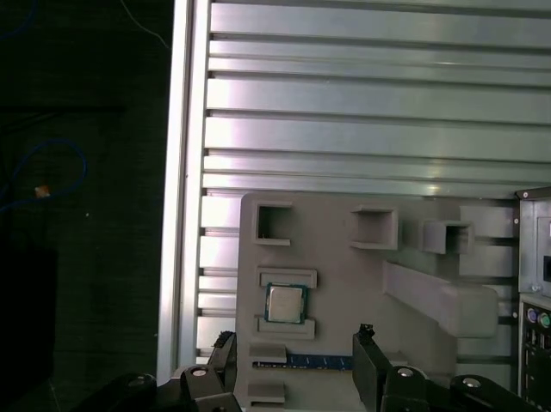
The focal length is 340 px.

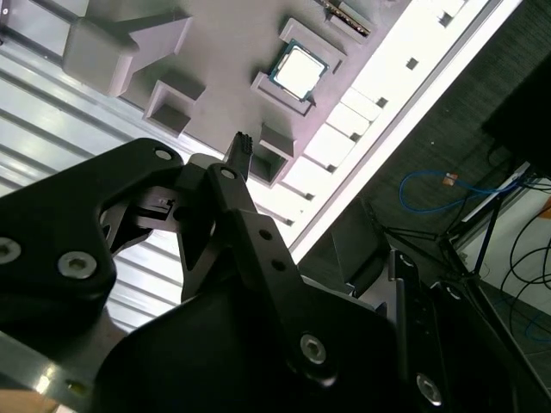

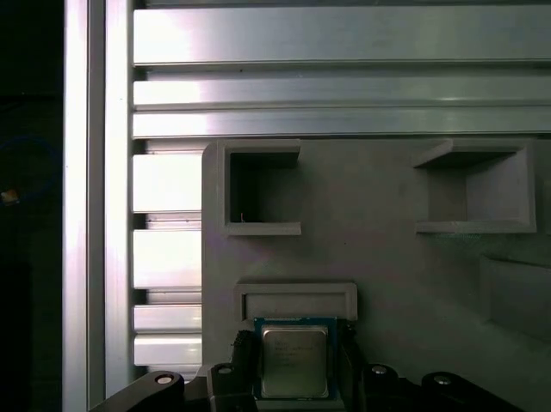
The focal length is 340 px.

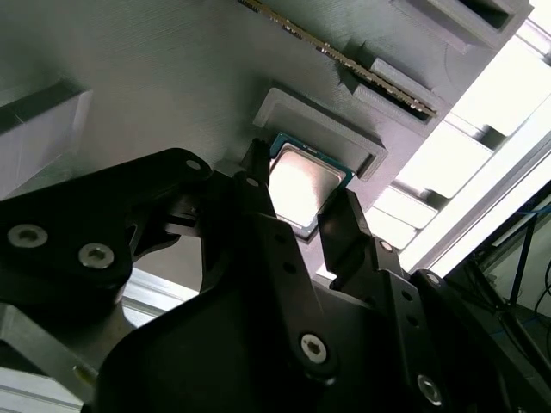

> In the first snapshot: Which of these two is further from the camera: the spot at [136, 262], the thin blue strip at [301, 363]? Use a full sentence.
Of the pair the spot at [136, 262] and the thin blue strip at [301, 363], the one farther out is the spot at [136, 262].
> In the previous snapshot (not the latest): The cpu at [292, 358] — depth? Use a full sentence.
The z-distance from the camera to the cpu at [292, 358] is 15.0 cm.
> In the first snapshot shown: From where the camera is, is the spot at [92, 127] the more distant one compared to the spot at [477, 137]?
Yep.
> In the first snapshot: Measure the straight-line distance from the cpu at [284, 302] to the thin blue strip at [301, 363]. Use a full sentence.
The distance from the cpu at [284, 302] to the thin blue strip at [301, 363] is 5.7 cm.
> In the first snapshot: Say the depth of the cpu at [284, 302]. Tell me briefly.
The cpu at [284, 302] sits 31.8 cm from the camera.
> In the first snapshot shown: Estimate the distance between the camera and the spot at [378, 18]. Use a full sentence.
The range from the camera to the spot at [378, 18] is 35.0 cm.
